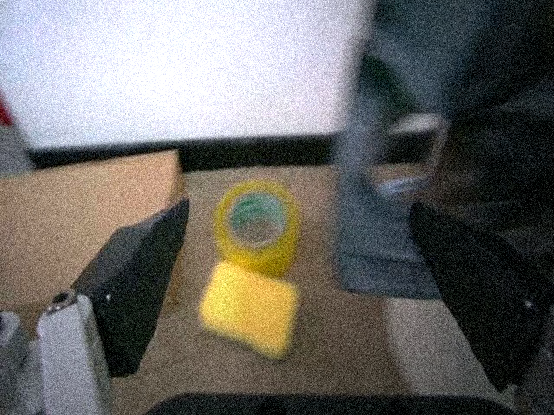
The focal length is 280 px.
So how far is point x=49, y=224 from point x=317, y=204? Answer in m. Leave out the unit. 0.396
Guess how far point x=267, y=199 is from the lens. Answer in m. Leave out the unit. 0.441
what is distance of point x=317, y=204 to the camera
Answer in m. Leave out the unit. 0.484
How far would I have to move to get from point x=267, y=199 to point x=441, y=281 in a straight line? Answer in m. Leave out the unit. 0.348
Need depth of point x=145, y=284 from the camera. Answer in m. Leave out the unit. 0.089
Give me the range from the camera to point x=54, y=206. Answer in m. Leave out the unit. 0.397
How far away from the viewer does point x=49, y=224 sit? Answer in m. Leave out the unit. 0.381
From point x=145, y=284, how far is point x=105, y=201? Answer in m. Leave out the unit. 0.378
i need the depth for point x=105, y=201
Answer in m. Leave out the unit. 0.404
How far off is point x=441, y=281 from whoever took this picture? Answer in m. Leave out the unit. 0.104
